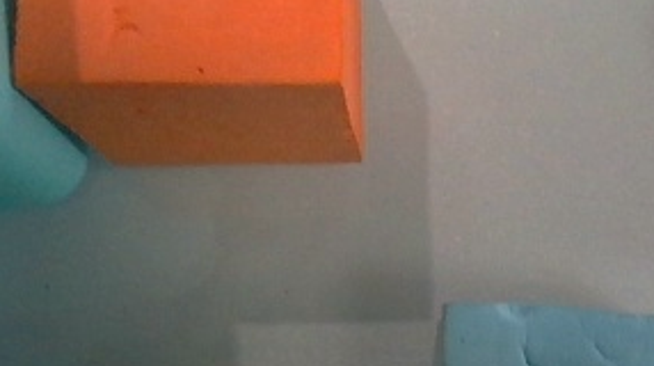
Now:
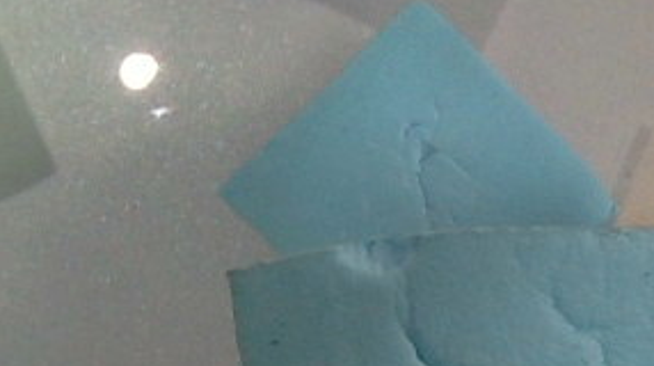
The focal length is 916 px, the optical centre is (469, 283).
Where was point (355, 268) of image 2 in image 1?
moved
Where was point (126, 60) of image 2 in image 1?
out of view
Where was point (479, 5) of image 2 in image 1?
out of view
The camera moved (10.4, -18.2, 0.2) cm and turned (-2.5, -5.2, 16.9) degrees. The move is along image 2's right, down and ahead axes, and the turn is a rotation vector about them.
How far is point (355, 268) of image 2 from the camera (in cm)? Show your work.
Same point in image 1: it moved, so can't triangulate
Depth by eye ≈ 7.7 cm
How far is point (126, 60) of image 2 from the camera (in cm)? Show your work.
Same point in image 1: out of view, so can't triangulate
Depth by eye ≈ 25.4 cm
